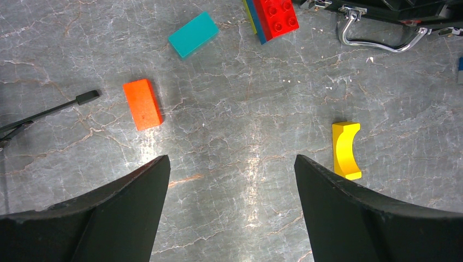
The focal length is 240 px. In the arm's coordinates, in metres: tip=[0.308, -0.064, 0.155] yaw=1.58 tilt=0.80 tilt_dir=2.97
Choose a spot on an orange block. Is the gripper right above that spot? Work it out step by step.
Orange block: pixel (138, 91)
Where the gripper would land: (210, 135)
Error right in the image ≈ -0.077 m
Error up in the image ≈ 0.051 m
Image right, in the arm's axes = (cos(yaw), sin(yaw)) = (cos(1.58), sin(1.58)) = (-0.009, 1.000)
Image up, in the arm's axes = (-sin(yaw), cos(yaw)) = (-1.000, -0.009)
Move = error right × image right + error up × image up = -0.077 × (-0.009, 1.000) + 0.051 × (-1.000, -0.009) = (-0.050, -0.077) m
New position = tip + move = (0.308, -0.064) + (-0.050, -0.077) = (0.258, -0.141) m
Distance to move = √((-0.050)² + (-0.077)²) = 0.092 m
Lined up (within 0.02 m)? 0.092 ≥ 0.02, so no
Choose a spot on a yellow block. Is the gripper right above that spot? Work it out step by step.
Yellow block: pixel (346, 129)
Where the gripper would land: (210, 135)
Error right in the image ≈ 0.173 m
Error up in the image ≈ 0.006 m
Image right, in the arm's axes = (cos(yaw), sin(yaw)) = (cos(1.58), sin(1.58)) = (-0.009, 1.000)
Image up, in the arm's axes = (-sin(yaw), cos(yaw)) = (-1.000, -0.009)
Move = error right × image right + error up × image up = 0.173 × (-0.009, 1.000) + 0.006 × (-1.000, -0.009) = (-0.008, 0.173) m
New position = tip + move = (0.308, -0.064) + (-0.008, 0.173) = (0.300, 0.109) m
Distance to move = √((-0.008)² + 0.173²) = 0.173 m
Lined up (within 0.02 m)? 0.173 ≥ 0.02, so no
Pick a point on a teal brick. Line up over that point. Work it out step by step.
Teal brick: pixel (200, 30)
Where the gripper would land: (210, 135)
Error right in the image ≈ -0.013 m
Error up in the image ≈ 0.115 m
Image right, in the arm's axes = (cos(yaw), sin(yaw)) = (cos(1.58), sin(1.58)) = (-0.009, 1.000)
Image up, in the arm's axes = (-sin(yaw), cos(yaw)) = (-1.000, -0.009)
Move = error right × image right + error up × image up = -0.013 × (-0.009, 1.000) + 0.115 × (-1.000, -0.009) = (-0.115, -0.014) m
New position = tip + move = (0.308, -0.064) + (-0.115, -0.014) = (0.193, -0.078) m
Distance to move = √((-0.115)² + (-0.014)²) = 0.116 m
Already lined up (within 0.02 m)? 0.116 ≥ 0.02, so no
